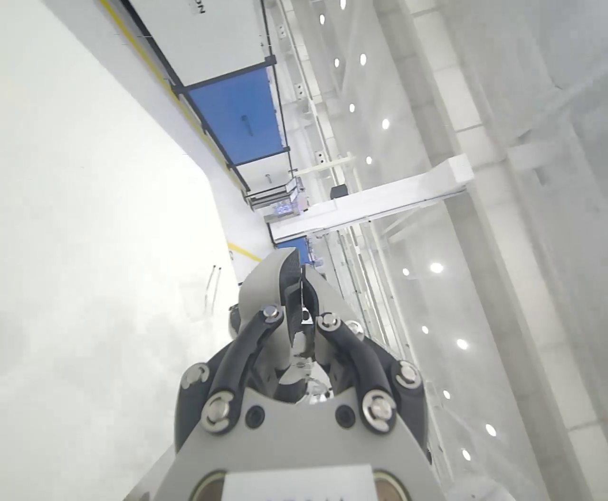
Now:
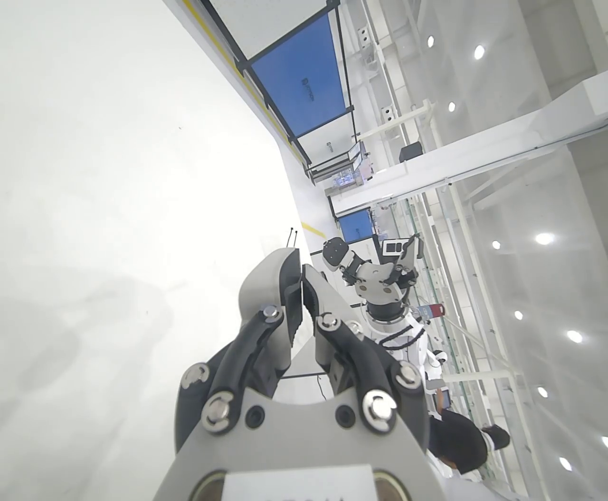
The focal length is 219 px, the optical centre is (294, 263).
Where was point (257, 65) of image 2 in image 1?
[195, 93]
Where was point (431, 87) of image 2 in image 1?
[353, 140]
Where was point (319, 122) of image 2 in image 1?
[258, 156]
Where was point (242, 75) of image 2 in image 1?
[178, 99]
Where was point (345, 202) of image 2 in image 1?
[283, 230]
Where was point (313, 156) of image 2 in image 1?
[252, 184]
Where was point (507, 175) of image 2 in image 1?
[410, 217]
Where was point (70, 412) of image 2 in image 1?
out of view
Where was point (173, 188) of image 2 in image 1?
[80, 231]
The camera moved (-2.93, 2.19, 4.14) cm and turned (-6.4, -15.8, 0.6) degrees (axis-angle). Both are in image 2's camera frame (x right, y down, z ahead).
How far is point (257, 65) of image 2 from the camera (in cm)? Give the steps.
Match in image 1: (195, 93)
Lens distortion: small
With the camera's turn undone = (195, 93) rotated by (6.4, 15.8, -0.6) degrees = (254, 68)
Shift in x = 254 - 257 = -3 px, too small to triangulate
Depth by eye ≈ 187.6 cm
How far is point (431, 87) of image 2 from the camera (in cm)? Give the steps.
Match in image 1: (353, 140)
Lens distortion: too large to triangulate
Depth by eye ≈ 337.5 cm
